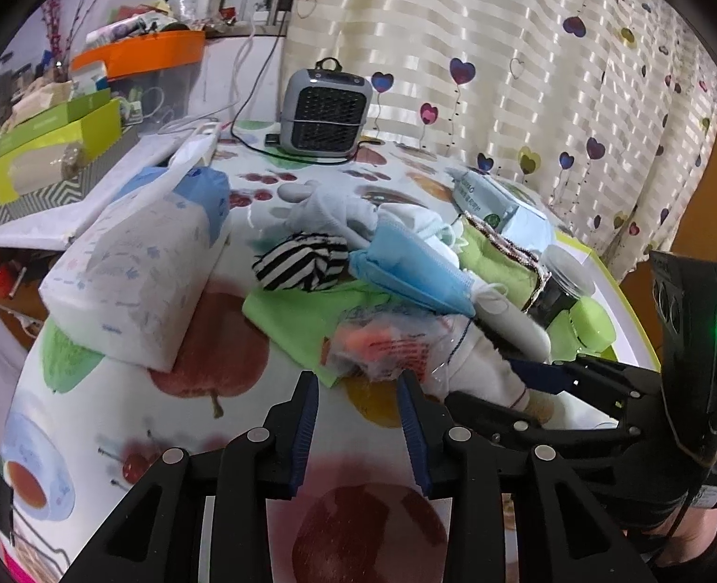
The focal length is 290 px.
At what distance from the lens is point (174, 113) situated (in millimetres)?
448

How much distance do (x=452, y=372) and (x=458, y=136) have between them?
639mm

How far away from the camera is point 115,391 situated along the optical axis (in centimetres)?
11.9

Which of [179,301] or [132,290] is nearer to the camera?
[132,290]

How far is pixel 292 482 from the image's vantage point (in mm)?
62

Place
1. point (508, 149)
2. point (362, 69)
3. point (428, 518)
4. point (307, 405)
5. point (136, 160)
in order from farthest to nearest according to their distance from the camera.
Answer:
point (508, 149) → point (362, 69) → point (136, 160) → point (428, 518) → point (307, 405)

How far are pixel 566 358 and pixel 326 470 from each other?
0.697 ft

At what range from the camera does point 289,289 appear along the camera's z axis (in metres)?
0.179

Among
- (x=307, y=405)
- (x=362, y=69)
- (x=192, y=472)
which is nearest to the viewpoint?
(x=192, y=472)

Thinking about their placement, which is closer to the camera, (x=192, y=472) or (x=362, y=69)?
(x=192, y=472)

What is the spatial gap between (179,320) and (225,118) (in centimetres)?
60.3

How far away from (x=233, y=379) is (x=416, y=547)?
14.0cm

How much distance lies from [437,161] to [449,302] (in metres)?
0.457

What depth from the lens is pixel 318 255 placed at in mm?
169

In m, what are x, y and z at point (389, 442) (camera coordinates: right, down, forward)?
(0.018, 0.084, 0.147)

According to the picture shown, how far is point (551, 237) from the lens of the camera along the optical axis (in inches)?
11.45

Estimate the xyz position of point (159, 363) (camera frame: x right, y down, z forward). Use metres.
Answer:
(-0.111, 0.039, 0.129)

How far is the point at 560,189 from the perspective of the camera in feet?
1.984

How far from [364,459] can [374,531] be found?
0.042 meters

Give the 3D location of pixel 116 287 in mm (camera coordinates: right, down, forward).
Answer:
(-110, -3, 98)

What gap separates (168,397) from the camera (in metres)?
0.131

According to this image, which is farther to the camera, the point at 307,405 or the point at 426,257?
the point at 426,257

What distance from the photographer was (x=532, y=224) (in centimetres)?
28.0
